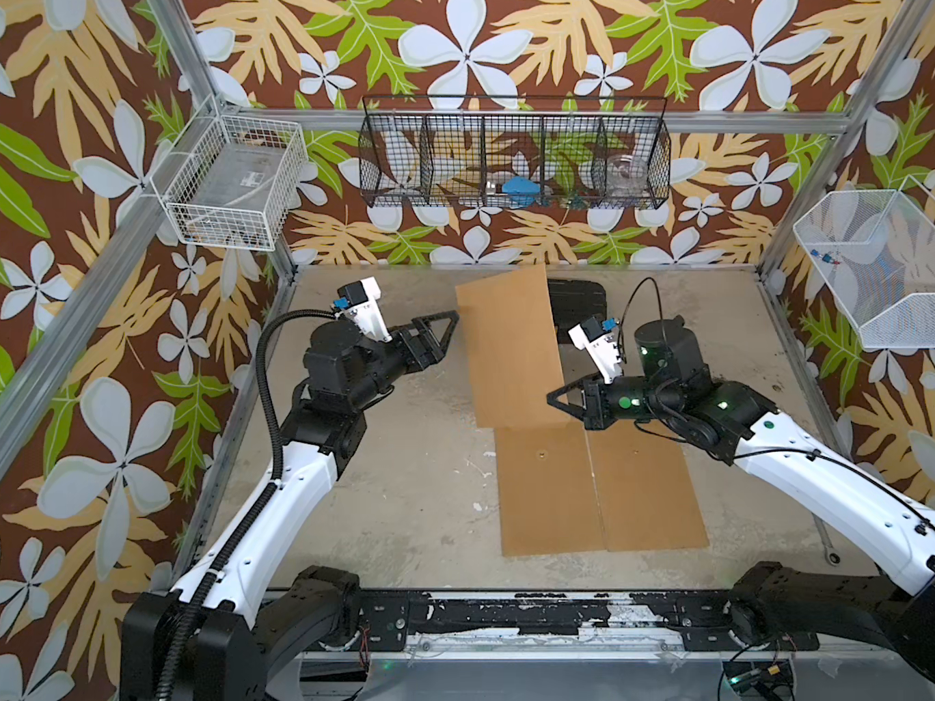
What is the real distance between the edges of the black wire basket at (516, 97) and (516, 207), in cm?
21.1
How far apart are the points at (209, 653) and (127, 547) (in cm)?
48.2
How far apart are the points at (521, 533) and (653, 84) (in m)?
0.827
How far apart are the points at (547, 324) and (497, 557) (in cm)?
40.3
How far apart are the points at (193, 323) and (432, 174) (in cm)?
52.4
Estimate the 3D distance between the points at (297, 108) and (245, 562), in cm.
81.5
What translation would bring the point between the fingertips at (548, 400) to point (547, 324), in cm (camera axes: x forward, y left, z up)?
-0.8, 0.3, 11.1
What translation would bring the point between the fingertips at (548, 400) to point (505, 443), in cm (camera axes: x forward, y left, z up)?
21.4, 6.2, -11.8
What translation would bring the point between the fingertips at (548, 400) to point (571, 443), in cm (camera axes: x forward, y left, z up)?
21.7, -6.4, -11.7
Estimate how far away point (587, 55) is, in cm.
87.2
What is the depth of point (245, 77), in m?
0.908
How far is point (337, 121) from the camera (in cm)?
93.7
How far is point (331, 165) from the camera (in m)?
1.048
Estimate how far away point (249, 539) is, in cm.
45.5
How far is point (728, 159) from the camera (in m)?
1.033
